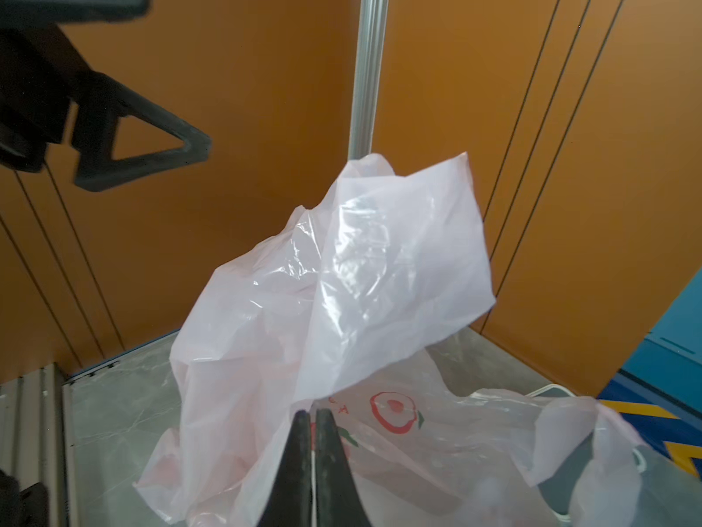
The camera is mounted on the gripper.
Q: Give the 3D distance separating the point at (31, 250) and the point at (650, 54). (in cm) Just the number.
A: 90.2
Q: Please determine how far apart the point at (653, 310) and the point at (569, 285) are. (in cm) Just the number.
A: 10.3
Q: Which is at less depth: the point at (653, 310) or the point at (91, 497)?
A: point at (91, 497)
